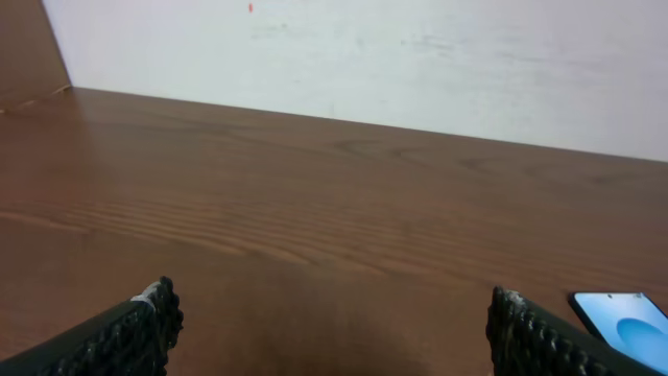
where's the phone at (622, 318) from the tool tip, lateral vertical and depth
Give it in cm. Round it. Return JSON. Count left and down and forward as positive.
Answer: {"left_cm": -25, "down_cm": 15, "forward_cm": 14}
